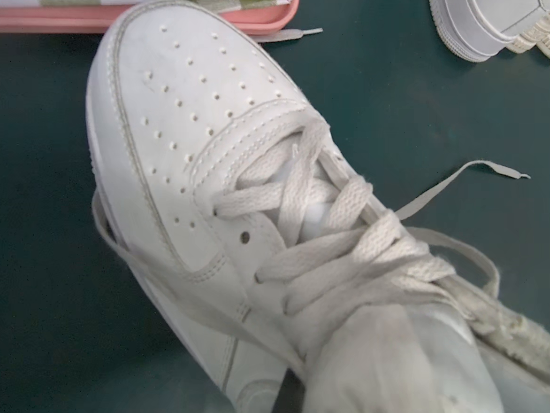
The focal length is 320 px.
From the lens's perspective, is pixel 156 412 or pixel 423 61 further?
pixel 423 61

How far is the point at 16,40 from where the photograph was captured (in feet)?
0.522

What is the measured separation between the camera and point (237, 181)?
11.3 cm

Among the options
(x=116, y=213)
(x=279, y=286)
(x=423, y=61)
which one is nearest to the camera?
(x=279, y=286)

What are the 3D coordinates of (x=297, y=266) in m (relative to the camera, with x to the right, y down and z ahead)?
(0.007, 0.017, 0.093)

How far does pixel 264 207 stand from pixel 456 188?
19.7cm

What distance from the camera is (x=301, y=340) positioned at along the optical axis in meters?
0.083

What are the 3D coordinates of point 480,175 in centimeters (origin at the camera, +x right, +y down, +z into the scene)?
(17.5, -2.5, 24.5)

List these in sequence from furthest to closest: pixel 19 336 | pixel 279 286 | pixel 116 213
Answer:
pixel 19 336 > pixel 116 213 > pixel 279 286

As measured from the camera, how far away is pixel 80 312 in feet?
0.484

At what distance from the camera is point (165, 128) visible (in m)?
0.121

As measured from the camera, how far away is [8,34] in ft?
0.520

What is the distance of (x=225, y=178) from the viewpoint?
11.3cm

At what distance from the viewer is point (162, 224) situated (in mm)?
117

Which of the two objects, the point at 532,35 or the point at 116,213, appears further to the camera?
the point at 532,35

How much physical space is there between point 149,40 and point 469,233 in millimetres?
238

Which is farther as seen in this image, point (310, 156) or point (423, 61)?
point (423, 61)

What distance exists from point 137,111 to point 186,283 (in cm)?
6.1

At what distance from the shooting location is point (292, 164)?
11.1cm

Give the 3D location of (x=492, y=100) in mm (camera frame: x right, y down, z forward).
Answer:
(206, -94, 271)

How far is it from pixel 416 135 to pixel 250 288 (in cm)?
18.9

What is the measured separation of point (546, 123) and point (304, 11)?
0.924 ft

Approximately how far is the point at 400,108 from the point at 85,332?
0.747 ft
